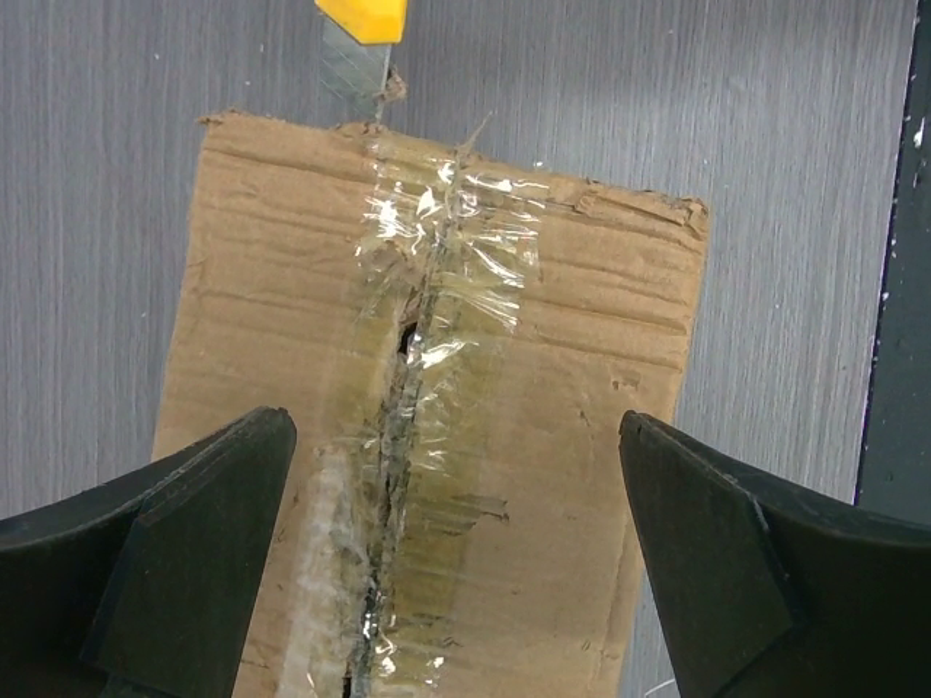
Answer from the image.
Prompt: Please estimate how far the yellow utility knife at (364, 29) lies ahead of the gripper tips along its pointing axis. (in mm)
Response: Something like 71 millimeters.

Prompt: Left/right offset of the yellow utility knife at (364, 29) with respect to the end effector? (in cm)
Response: Roughly 2.2 centimeters to the left for the yellow utility knife at (364, 29).

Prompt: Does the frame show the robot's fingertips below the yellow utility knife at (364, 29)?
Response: Yes.

